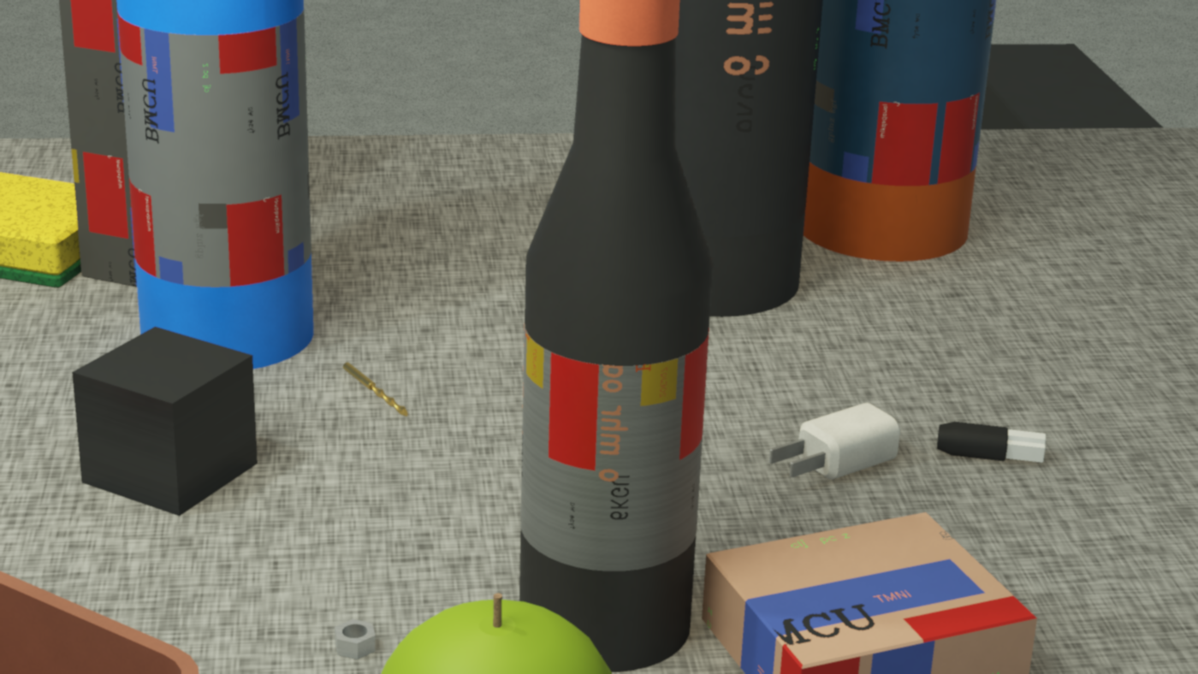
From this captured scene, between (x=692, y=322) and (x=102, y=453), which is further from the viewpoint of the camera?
(x=102, y=453)

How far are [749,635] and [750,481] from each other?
134 mm

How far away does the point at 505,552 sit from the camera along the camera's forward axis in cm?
75.5

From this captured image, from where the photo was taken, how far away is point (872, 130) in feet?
3.234

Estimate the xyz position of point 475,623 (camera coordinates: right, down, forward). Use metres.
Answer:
(-0.036, 0.083, 0.590)

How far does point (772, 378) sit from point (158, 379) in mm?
271

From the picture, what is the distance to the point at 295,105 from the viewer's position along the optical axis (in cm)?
85.3

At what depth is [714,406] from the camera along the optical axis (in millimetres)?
865

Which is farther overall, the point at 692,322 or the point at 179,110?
the point at 179,110

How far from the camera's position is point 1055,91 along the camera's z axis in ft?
11.699

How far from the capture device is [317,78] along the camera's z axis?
13.672 feet

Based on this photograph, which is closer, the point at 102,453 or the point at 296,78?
the point at 102,453

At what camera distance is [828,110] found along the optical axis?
3.272 ft

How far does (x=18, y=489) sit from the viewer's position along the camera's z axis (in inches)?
30.87

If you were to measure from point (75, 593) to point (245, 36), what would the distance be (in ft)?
0.776

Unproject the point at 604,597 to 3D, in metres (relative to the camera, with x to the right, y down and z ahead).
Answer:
(0.002, 0.086, 0.675)

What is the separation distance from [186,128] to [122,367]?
0.369 ft

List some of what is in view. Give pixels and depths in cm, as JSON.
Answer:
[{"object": "box", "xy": [865, 605], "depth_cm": 67.9}, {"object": "nut", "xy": [354, 639], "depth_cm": 68.9}]
